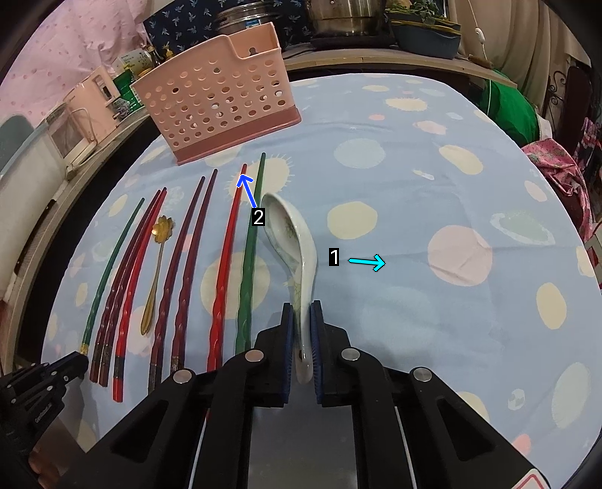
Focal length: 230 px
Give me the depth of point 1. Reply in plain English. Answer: Point 1 sits 13.6 cm from the camera.
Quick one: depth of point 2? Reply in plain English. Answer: From the viewpoint of this photo, point 2 is 21.8 cm away.
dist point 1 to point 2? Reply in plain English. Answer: The segment joining point 1 and point 2 has a length of 15.8 cm.
